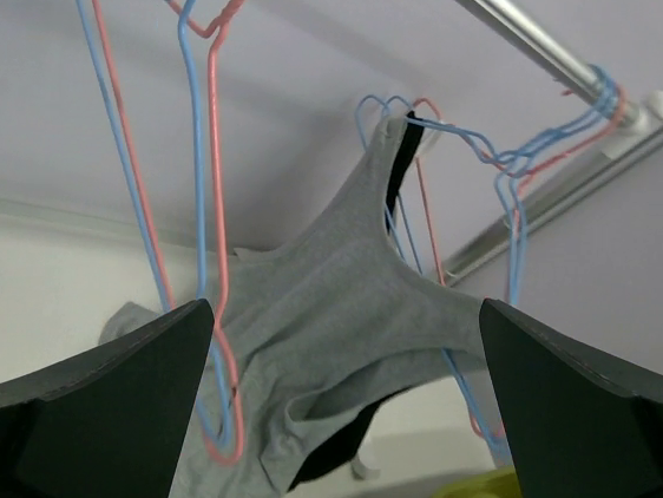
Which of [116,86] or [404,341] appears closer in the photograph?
[404,341]

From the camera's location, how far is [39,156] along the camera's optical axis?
1.721ft

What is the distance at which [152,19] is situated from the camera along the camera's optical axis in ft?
1.410

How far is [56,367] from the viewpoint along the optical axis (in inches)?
3.67

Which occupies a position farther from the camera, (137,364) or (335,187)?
(335,187)

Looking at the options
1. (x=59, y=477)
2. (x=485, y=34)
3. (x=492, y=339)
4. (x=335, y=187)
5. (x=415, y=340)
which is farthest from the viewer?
(x=335, y=187)

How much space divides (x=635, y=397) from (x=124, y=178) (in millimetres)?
603

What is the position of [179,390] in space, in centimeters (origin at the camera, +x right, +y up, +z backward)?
(-4.0, -3.8, -12.4)

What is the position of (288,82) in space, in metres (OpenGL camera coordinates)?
(-0.047, 0.185, -0.517)

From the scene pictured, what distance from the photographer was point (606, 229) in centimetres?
77.8

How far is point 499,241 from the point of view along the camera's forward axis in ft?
3.023

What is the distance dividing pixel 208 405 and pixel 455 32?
0.492m

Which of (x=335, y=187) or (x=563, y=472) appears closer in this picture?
(x=563, y=472)

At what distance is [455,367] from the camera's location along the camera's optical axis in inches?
15.14

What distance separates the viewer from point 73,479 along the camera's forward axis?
7.8cm

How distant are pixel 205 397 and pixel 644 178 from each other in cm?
74.9

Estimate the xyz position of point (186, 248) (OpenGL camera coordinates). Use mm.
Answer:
(-207, 1, -673)

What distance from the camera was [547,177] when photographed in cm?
79.1

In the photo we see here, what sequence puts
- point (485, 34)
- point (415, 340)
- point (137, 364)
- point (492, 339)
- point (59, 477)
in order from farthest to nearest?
point (485, 34), point (415, 340), point (492, 339), point (137, 364), point (59, 477)

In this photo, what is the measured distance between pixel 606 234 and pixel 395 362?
1.824 feet

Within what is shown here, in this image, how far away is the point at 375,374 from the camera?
45.0 cm

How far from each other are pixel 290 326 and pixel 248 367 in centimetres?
7.4

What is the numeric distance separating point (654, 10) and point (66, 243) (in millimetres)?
760
